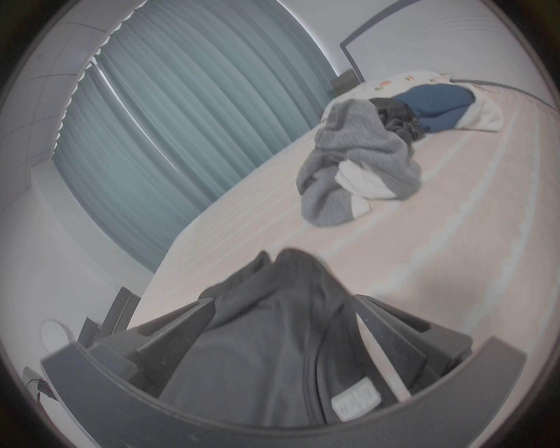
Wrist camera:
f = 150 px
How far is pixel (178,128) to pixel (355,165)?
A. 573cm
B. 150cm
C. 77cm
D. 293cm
B
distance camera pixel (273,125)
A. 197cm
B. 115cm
B
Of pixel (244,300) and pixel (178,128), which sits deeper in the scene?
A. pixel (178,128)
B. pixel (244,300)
A
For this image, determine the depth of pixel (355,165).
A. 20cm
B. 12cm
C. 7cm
A
